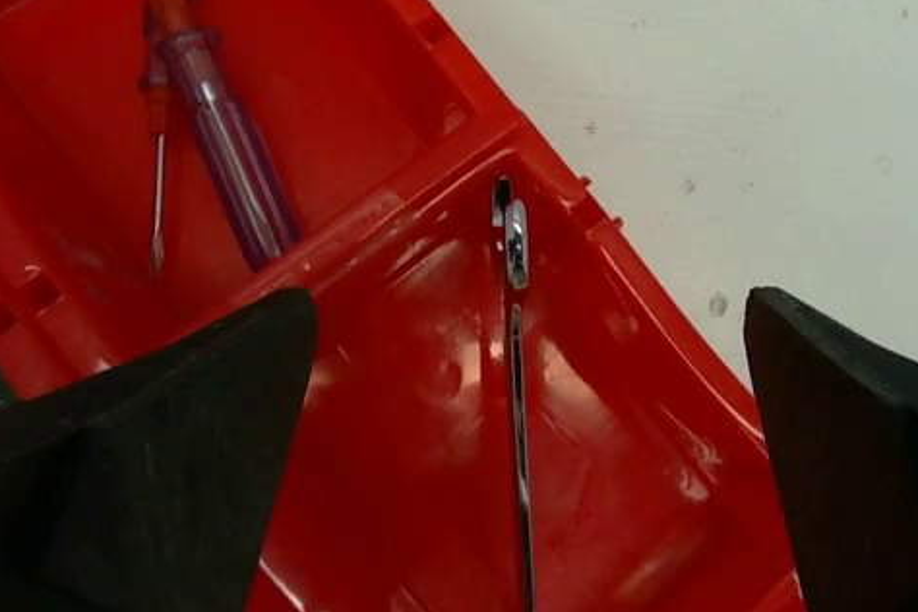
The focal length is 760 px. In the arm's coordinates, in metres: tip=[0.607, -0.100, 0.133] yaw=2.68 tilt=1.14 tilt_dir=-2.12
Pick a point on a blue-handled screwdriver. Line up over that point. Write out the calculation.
Blue-handled screwdriver: pixel (225, 134)
Where the gripper would land: (479, 348)
Offset right in the picture ~ -0.080 m
Offset up in the picture ~ 0.060 m
Picture right, in the arm's axes = (cos(yaw), sin(yaw)) = (cos(2.68), sin(2.68)) = (-0.895, 0.445)
Picture up, in the arm's axes = (-sin(yaw), cos(yaw)) = (-0.445, -0.895)
Move = offset right * picture right + offset up * picture up = -0.080 * (-0.895, 0.445) + 0.060 * (-0.445, -0.895) = (0.045, -0.089) m
New position = tip + move = (0.607, -0.100) + (0.045, -0.089) = (0.652, -0.189) m
Distance to move = sqrt(0.045**2 + (-0.089)**2) = 0.100 m
Lined up before moving (within 0.02 m)? 0.100 >= 0.02, so no
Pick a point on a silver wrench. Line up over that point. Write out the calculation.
Silver wrench: pixel (518, 425)
Where the gripper would land: (479, 348)
Offset right in the picture ~ 0.012 m
Offset up in the picture ~ -0.025 m
Picture right, in the arm's axes = (cos(yaw), sin(yaw)) = (cos(2.68), sin(2.68)) = (-0.895, 0.445)
Picture up, in the arm's axes = (-sin(yaw), cos(yaw)) = (-0.445, -0.895)
Move = offset right * picture right + offset up * picture up = 0.012 * (-0.895, 0.445) + (-0.025) * (-0.445, -0.895) = (0.000, 0.028) m
New position = tip + move = (0.607, -0.100) + (0.000, 0.028) = (0.607, -0.072) m
Distance to move = sqrt(0.000**2 + 0.028**2) = 0.028 m
Lined up before moving (within 0.02 m)? 0.028 >= 0.02, so no
